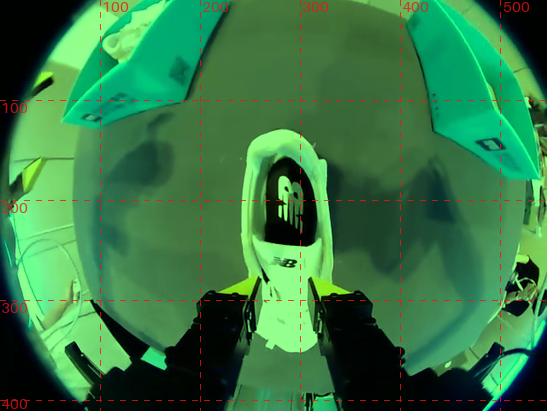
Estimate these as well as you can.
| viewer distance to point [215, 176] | 0.235 m |
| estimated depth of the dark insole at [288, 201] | 0.192 m |
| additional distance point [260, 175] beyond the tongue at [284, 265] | 0.028 m |
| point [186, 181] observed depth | 0.239 m |
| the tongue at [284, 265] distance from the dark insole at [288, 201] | 0.080 m |
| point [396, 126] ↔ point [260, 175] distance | 0.211 m |
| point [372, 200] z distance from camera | 0.224 m |
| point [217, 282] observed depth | 0.257 m |
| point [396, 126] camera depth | 0.206 m |
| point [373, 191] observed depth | 0.222 m |
